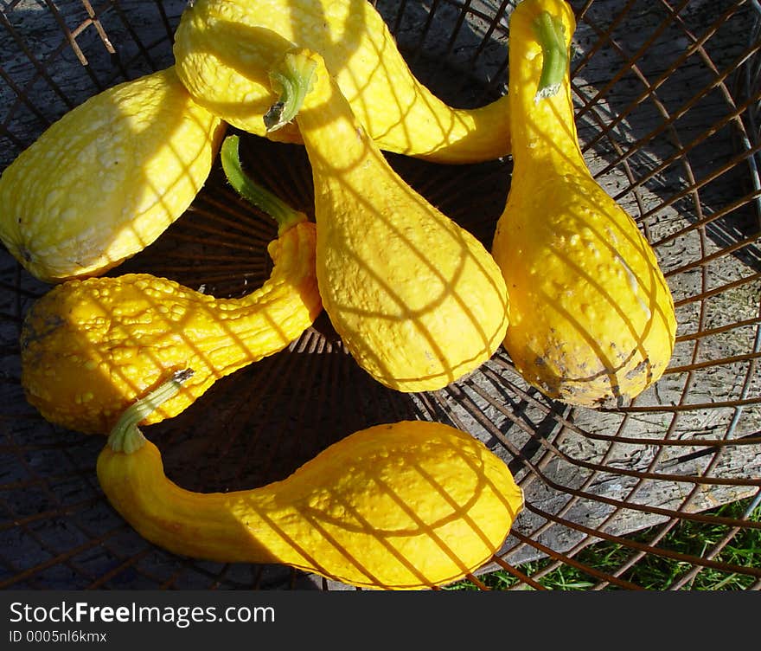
Quick check: width of the green squash stem located at x=551, y=54? A rough figure will do. 0.01 m
Looking at this picture, how long is the yellow crookneck squash located at x=329, y=506? A rough figure will do. 0.18 m
How much is the width of the smooth yellow squash located at x=388, y=249? A rough figure will do. 0.06 m
Can I get the width of the yellow crookneck squash located at x=329, y=506? A rough figure will do. 0.06 m
